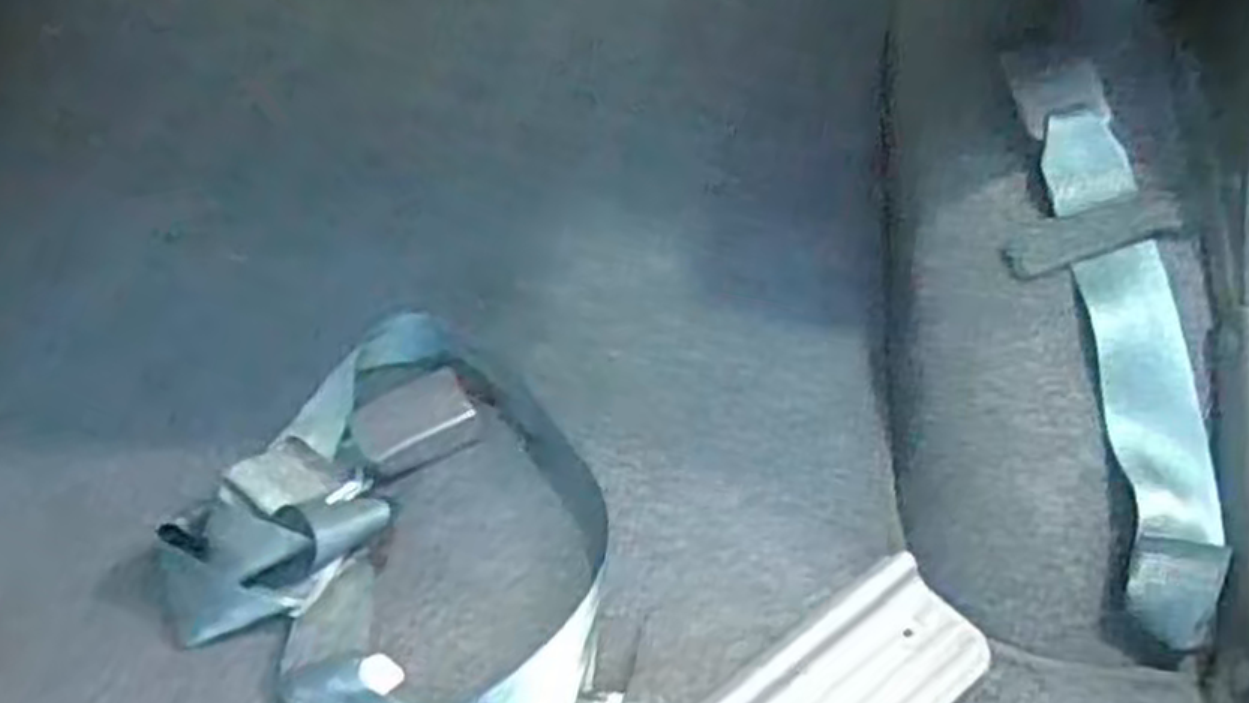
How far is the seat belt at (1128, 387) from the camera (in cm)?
61.7
